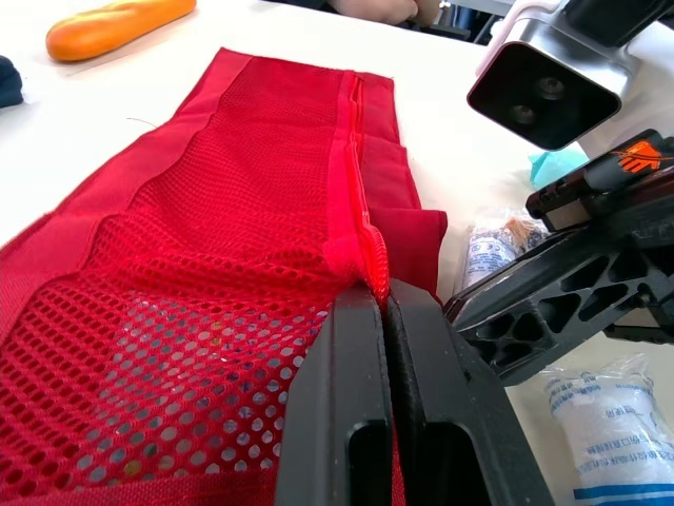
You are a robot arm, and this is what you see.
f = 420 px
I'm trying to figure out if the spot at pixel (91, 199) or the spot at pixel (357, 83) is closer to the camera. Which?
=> spot at pixel (91, 199)
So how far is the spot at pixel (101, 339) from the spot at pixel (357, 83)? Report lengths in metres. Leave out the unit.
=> 0.315
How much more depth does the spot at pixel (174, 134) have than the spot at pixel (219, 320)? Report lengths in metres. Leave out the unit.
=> 0.145
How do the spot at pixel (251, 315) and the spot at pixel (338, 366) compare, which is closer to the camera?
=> spot at pixel (338, 366)
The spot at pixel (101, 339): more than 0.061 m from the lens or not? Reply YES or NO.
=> YES
